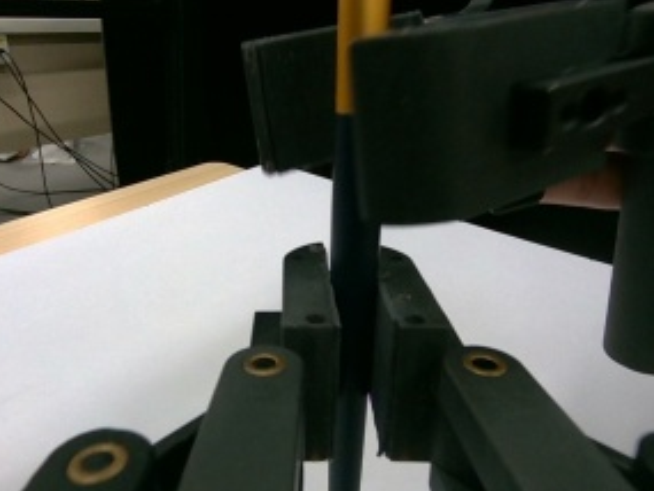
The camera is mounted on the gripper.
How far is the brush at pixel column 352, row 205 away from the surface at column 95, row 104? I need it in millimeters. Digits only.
1851
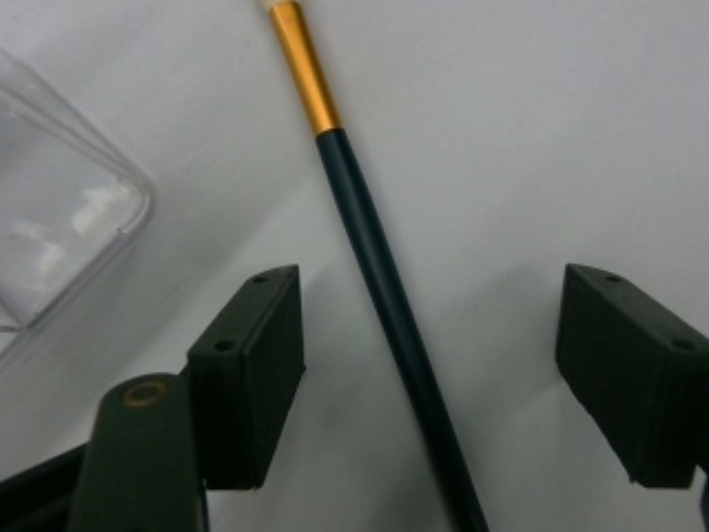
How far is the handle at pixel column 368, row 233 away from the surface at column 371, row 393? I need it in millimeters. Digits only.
35
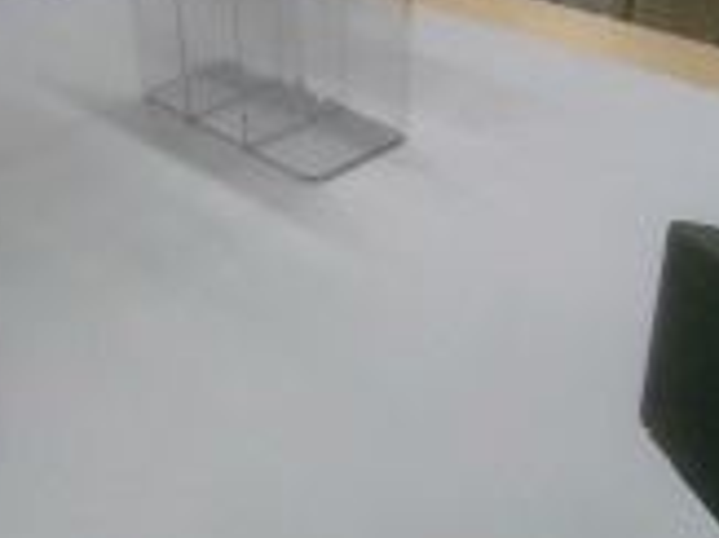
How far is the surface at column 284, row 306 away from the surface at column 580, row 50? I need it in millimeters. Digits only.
291
